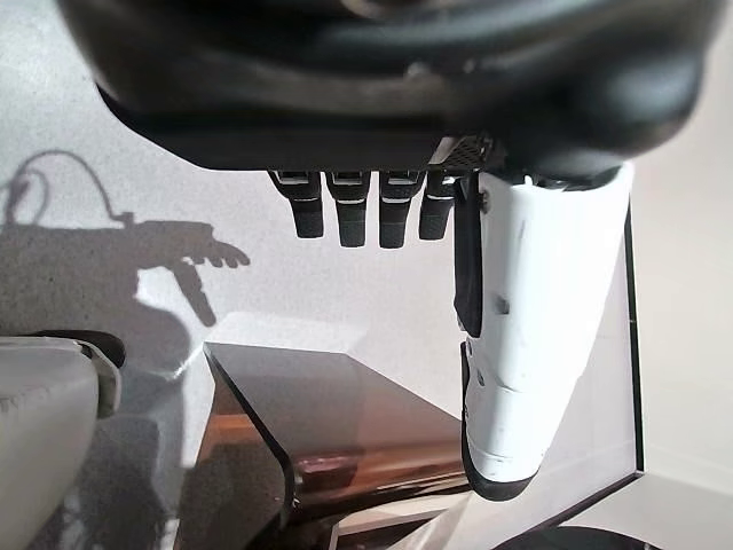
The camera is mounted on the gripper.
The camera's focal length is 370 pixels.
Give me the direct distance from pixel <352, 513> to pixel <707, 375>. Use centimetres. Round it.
153 centimetres.
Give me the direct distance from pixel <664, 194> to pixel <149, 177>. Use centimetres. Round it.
171 centimetres.
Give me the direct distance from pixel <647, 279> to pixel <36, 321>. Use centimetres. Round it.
180 centimetres.
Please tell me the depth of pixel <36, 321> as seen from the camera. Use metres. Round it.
0.48 metres.
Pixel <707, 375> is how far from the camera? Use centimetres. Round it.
130 centimetres.
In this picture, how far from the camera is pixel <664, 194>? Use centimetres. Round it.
146 centimetres.
